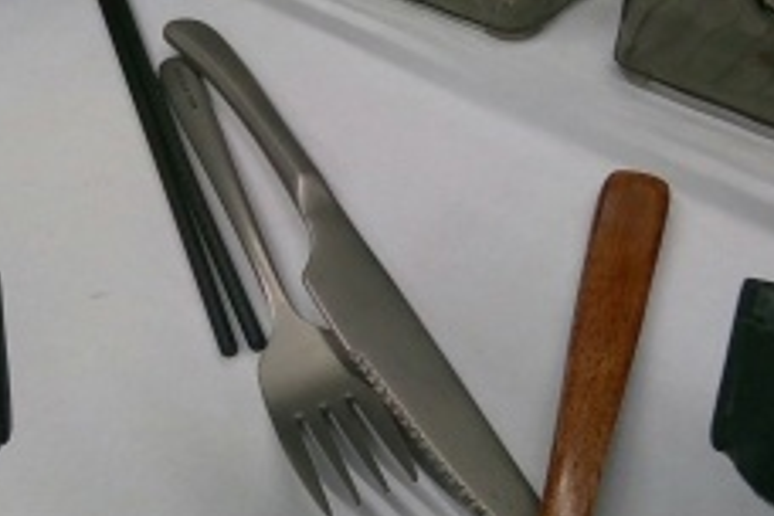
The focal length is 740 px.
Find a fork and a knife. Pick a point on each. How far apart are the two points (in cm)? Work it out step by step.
Fork: at (324, 402), depth ~ 16.3 cm
Knife: at (402, 364), depth ~ 16.4 cm
Gap across the image ~ 1.9 cm
Depth gap = 16.4 - 16.3 = 0.1 cm
Distance = sqrt(gap across the image**2 + depth gap**2) = sqrt(1.9**2 + 0.1**2) = 1.9 cm
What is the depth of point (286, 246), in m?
0.200
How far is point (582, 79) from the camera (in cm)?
22.1
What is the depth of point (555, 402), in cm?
15.6
